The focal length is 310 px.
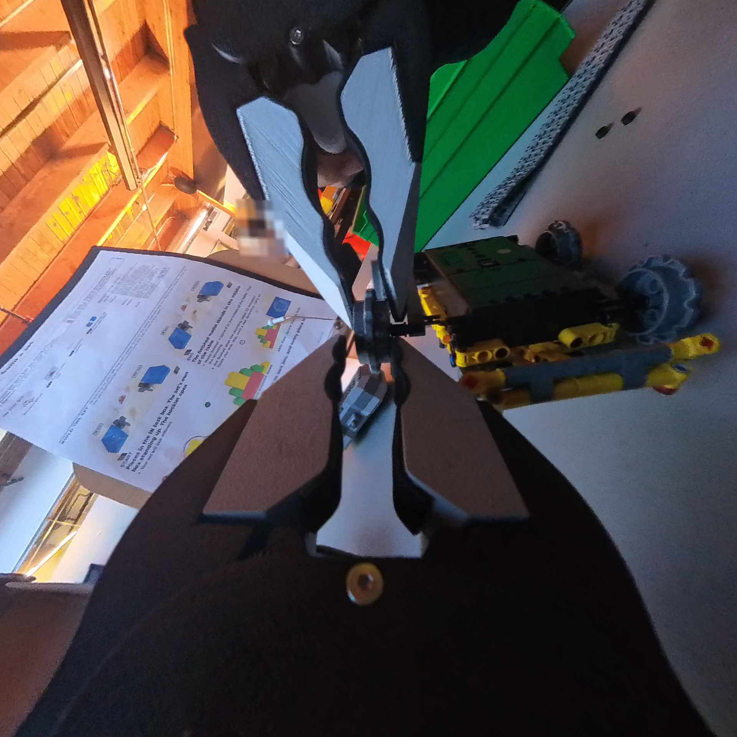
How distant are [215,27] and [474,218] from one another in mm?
266

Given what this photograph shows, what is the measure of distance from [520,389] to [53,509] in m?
5.906

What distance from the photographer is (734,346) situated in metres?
0.124

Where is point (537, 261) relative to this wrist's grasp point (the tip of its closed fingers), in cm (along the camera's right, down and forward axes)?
(9.3, -4.3, 1.6)

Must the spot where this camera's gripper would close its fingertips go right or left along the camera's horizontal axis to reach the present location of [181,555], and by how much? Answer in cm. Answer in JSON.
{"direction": "left", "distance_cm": 3.4}

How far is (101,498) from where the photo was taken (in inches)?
168.96

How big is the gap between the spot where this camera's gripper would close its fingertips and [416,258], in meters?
0.081

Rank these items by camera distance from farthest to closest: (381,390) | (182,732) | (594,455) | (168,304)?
(168,304), (381,390), (594,455), (182,732)

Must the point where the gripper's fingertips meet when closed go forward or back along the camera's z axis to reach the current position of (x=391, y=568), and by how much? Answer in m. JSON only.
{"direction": "back", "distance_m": 0.101}

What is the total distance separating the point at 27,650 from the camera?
30.0 cm

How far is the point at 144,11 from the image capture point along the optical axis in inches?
144.24

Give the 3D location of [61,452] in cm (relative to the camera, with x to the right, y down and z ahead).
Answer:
(-33.4, 9.1, 33.7)

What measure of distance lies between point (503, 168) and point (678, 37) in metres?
0.155

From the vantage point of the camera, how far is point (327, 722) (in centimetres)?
3.8

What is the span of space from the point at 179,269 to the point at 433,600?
506 millimetres

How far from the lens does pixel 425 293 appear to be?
18.4cm

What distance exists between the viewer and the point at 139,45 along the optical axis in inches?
152.07

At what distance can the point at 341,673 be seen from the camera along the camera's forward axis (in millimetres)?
41

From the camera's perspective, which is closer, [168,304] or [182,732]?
[182,732]

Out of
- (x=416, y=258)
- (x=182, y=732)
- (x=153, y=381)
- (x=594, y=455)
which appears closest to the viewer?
(x=182, y=732)

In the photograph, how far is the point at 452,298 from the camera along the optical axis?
0.504 feet

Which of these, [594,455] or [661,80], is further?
[661,80]

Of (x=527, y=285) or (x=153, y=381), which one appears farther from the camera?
(x=153, y=381)

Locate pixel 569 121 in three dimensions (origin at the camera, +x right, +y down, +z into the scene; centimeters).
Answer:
(19.0, -23.4, 29.2)

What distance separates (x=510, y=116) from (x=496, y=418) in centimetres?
41.4

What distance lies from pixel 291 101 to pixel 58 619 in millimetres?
504

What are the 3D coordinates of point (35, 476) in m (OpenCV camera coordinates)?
(-4.298, 1.390, 3.991)
